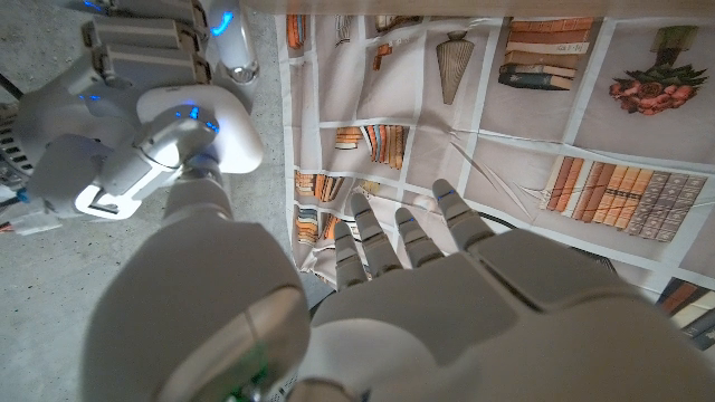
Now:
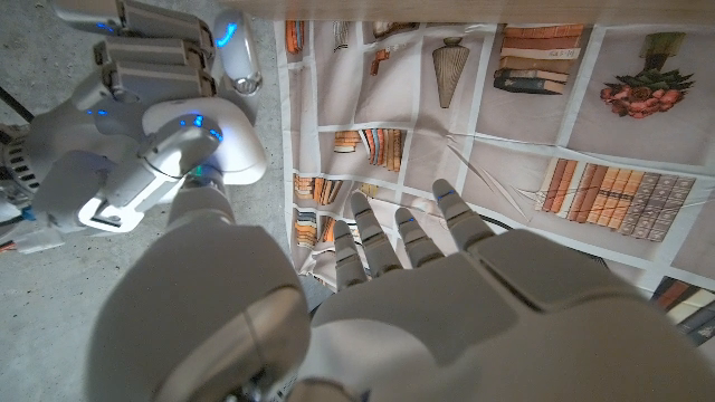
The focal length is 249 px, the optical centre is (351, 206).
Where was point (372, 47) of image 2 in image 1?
[374, 42]
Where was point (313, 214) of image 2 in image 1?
[314, 211]
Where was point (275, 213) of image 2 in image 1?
[276, 210]
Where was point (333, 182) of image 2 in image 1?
[334, 179]
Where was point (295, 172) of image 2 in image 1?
[296, 169]
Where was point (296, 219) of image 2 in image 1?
[297, 216]
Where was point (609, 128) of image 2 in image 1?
[617, 126]
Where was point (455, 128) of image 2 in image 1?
[458, 125]
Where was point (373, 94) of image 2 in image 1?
[375, 89]
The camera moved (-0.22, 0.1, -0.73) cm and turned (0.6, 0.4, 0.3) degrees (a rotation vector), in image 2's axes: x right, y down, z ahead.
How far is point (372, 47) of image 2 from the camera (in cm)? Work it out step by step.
In image 1: (374, 42)
Lens distortion: small, but non-square pixels can throw off triangulation
Depth by eye ≈ 67.6 cm
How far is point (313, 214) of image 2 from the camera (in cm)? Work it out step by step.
In image 1: (314, 211)
Lens distortion: small
Corrected for the turn = (314, 211) rotated by (-0.6, -0.4, -0.3) degrees = (312, 214)
Disparity in x = 312 - 313 = -1 px, too small to triangulate
Depth by eye ≈ 99.2 cm
